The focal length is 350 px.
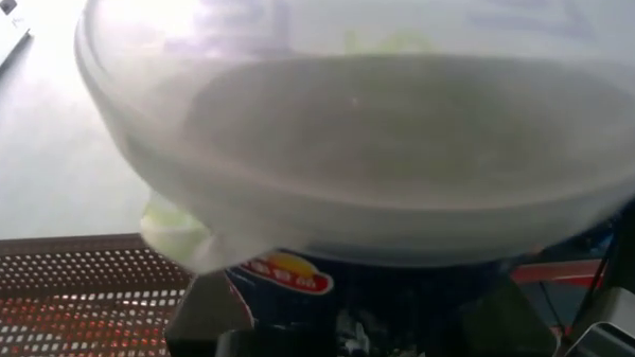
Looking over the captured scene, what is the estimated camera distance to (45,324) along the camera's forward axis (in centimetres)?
38.8

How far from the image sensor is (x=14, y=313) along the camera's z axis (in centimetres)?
39.1

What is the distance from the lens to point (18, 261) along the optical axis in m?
0.366

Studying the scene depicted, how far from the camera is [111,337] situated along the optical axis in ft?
1.273

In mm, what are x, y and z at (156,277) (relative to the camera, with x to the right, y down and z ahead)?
(-186, 114, 402)

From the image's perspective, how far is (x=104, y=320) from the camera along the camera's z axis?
394 millimetres

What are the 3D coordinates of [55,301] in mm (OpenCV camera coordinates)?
(-303, 143, 399)

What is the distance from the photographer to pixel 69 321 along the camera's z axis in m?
0.392

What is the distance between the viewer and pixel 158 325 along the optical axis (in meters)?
0.396

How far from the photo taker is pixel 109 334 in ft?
1.276

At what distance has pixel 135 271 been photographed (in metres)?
0.394
